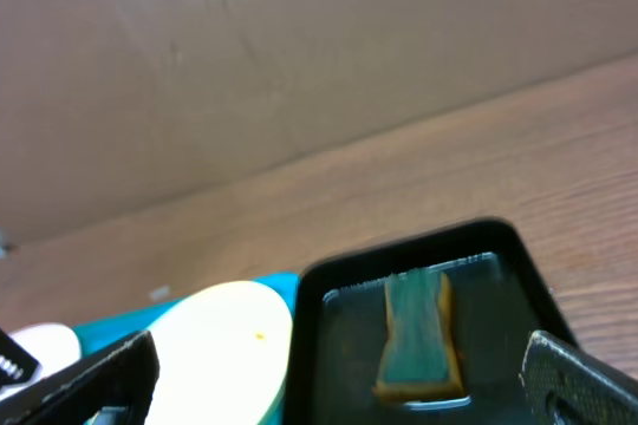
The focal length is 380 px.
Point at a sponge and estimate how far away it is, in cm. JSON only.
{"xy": [416, 337], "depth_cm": 26.3}
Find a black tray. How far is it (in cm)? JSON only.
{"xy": [320, 296], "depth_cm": 35.4}
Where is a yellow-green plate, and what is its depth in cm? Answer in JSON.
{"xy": [219, 344], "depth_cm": 36.8}
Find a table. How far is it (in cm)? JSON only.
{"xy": [626, 155], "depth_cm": 37.9}
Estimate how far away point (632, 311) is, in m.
0.26
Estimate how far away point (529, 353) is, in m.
0.09
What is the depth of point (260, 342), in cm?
35.0
